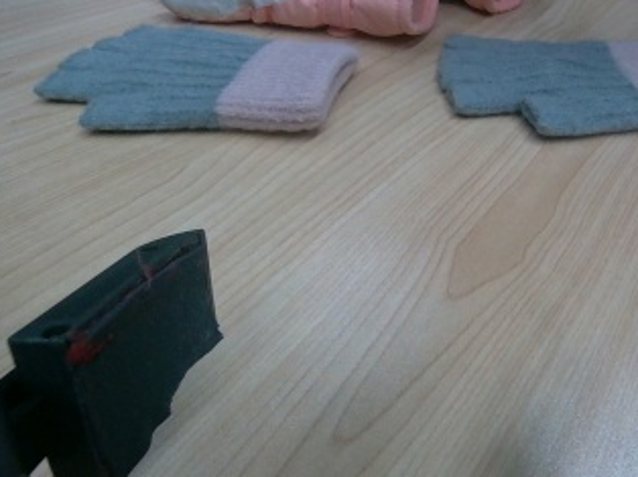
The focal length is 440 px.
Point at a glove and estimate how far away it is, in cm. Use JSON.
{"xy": [181, 78], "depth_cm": 23.0}
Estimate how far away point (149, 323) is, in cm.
6.9
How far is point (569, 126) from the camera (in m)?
0.216
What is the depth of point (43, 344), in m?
0.053
